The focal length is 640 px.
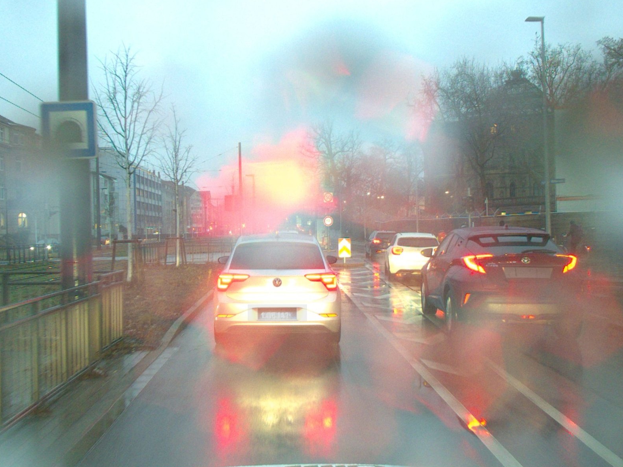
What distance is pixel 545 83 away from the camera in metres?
22.5

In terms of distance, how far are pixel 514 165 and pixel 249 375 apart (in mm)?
4182

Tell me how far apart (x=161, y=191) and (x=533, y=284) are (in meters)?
4.77

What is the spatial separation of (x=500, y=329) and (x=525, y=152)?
7.18 feet

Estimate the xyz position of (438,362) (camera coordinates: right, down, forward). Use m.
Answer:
(1.47, 1.42, 7.40)

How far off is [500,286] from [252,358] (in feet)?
10.8

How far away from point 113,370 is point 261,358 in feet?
5.53

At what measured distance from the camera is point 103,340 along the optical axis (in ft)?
22.9

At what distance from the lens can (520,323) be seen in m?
8.28

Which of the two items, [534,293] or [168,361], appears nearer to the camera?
[168,361]

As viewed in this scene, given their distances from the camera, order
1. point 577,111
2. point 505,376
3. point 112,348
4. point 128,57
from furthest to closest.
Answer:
point 577,111 > point 505,376 > point 112,348 > point 128,57

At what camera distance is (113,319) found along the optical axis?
7230mm

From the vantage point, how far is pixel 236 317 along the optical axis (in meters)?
7.77

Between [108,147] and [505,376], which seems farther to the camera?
[505,376]

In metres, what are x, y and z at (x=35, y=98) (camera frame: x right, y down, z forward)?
(-2.95, -1.37, 6.77)

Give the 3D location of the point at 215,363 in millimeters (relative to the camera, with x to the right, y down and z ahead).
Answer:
(-1075, 1388, 7129)

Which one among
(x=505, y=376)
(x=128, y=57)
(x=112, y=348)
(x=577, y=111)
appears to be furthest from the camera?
(x=577, y=111)

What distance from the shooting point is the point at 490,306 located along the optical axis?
8270 mm

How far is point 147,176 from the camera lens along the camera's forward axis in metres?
7.19

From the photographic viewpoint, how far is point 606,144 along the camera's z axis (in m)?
40.3

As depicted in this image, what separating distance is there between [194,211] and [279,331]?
5.73 feet

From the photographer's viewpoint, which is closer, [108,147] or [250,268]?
[108,147]

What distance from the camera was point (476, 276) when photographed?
27.4ft
